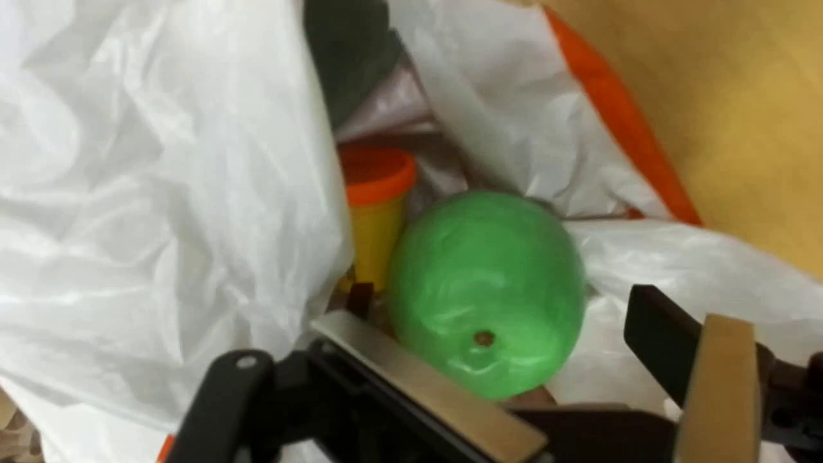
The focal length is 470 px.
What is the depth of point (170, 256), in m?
0.132
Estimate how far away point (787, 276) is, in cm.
18.1
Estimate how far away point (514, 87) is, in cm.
18.3
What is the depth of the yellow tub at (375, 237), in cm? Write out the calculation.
True span ≈ 5.2 cm
Edges: (376, 146), (388, 265)
Span in the image = √((388 - 376)² + (265 - 146)²) = 120 px
Depth = focal length · true span / span in the image = 470 · 5.2 / 120 = 20.4 cm
